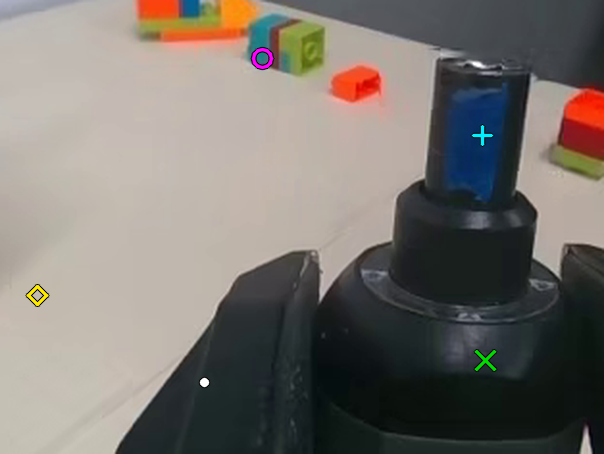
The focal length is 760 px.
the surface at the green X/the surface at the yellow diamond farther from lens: The surface at the yellow diamond.
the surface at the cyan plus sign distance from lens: 8 centimeters.
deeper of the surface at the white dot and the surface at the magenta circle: The surface at the magenta circle.
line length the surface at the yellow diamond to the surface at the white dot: 28 centimeters.
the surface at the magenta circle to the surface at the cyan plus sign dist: 52 centimeters.
